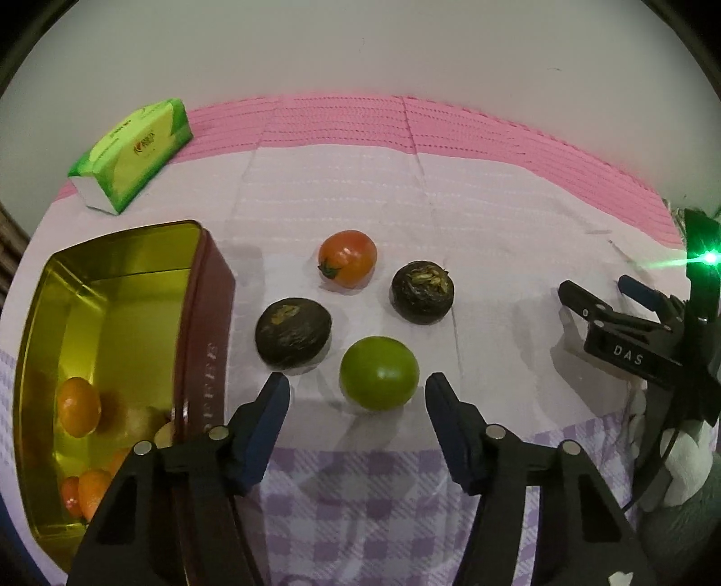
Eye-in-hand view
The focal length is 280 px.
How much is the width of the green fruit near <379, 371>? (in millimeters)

36 mm.

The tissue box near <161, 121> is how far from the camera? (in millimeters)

185 mm.

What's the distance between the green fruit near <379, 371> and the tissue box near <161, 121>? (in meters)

0.315 m.

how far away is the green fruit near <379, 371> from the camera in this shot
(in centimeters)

11.5 cm.

